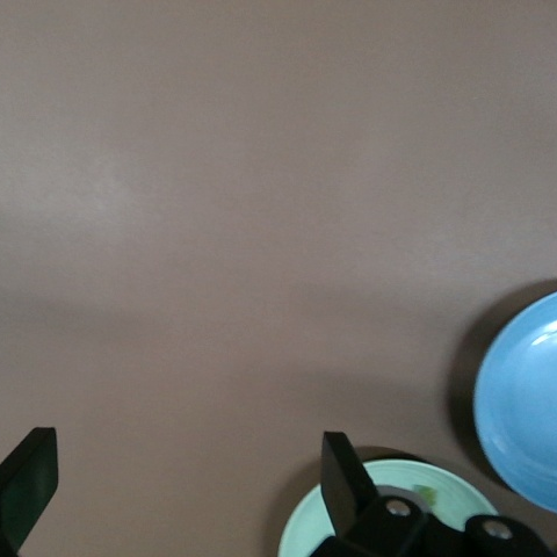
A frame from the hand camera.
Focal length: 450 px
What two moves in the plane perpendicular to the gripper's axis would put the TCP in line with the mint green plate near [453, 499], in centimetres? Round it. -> 22 centimetres right / 15 centimetres down.
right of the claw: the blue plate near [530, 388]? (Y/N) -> Y.
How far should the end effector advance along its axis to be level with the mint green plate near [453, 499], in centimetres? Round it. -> 22 centimetres.
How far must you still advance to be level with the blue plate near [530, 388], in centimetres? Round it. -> 22 centimetres.
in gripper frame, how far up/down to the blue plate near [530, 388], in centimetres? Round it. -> 5 centimetres down.
